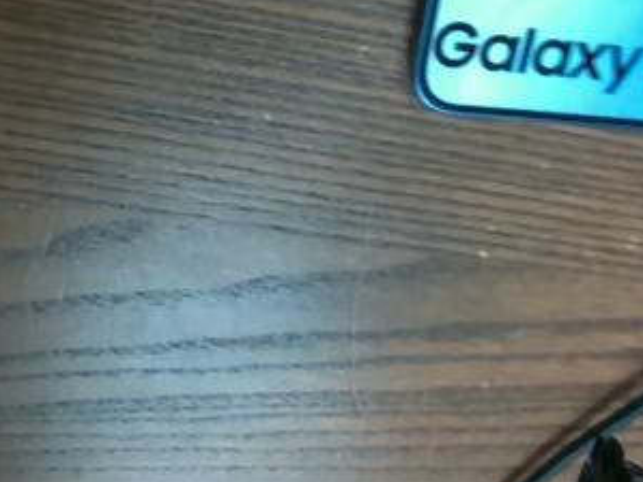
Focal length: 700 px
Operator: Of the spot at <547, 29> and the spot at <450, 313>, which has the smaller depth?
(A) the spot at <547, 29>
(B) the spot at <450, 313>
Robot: A
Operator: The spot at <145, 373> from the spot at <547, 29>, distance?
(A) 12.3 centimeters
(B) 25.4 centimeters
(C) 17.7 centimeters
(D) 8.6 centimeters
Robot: A
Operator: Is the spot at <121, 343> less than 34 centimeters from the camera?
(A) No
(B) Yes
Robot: B
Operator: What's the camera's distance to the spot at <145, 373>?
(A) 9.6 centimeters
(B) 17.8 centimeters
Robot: B
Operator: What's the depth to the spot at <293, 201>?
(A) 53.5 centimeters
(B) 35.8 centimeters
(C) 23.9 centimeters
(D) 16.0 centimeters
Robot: D
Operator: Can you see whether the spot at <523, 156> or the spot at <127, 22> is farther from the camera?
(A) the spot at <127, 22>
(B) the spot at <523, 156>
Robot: B
